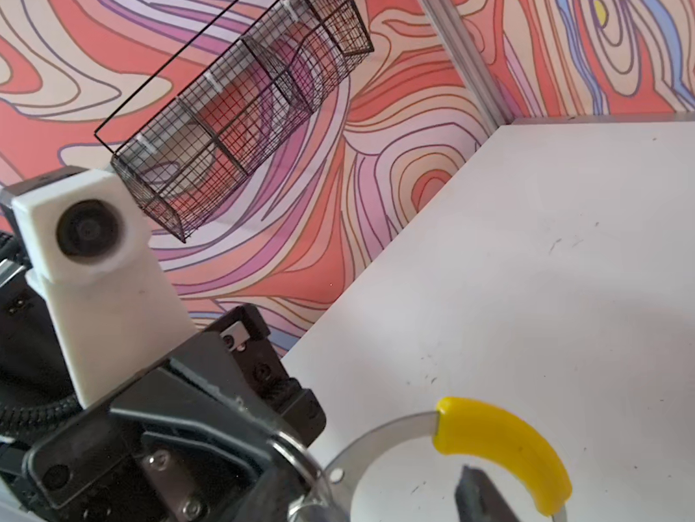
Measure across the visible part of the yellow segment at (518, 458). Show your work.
Physical size ~ 4.8 cm
Opposite edges: (437, 409), (571, 490)
Size in pixels = sqrt((571 - 437)**2 + (490 - 409)**2) = 157 px
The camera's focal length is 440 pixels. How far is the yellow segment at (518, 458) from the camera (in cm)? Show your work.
Distance from the camera = focal length * physical size / size in pixels = 440 * 4.8 / 157 = 13.5 cm
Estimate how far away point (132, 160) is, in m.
0.621
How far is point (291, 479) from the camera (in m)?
0.117
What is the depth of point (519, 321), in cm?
46.4
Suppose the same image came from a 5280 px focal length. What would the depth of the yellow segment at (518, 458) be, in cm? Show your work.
Distance from the camera = focal length * physical size / size in pixels = 5280 * 4.8 / 157 = 161.4 cm
